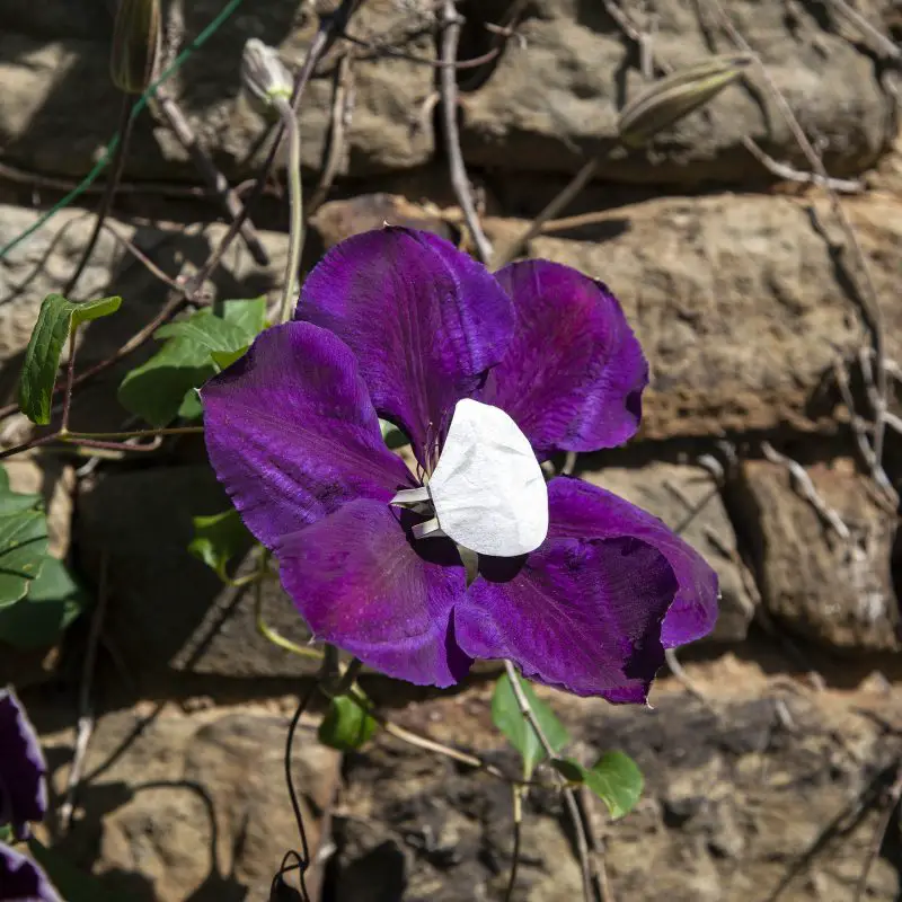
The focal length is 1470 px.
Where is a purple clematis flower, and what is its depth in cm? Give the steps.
Position in the image: (468, 471)
Edge pixels: (297, 314), (657, 665)
Span in the image = √((657 − 297)² + (665 − 314)²) = 503 px
Actual span ≈ 10.5 cm
Distance = focal length × actual span ÷ span in the image = 1470 × 10.5 ÷ 503 = 30.7 cm
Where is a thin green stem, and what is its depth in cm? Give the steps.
Position in the image: (294, 208)
Edge pixels: (283, 97), (290, 318)
Span in the image = √((290 − 283)² + (318 − 97)²) = 221 px
Actual span ≈ 5.5 cm
Distance = focal length × actual span ÷ span in the image = 1470 × 5.5 ÷ 221 = 36.6 cm
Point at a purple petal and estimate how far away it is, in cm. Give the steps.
Position in the image: (412, 323)
Edge pixels: (346, 241), (468, 395)
Span in the image = √((468 − 346)² + (395 − 241)²) = 196 px
Actual span ≈ 4.3 cm
Distance = focal length × actual span ÷ span in the image = 1470 × 4.3 ÷ 196 = 32.2 cm
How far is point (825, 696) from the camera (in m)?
0.47
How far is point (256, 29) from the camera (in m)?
0.43
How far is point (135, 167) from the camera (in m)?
0.43
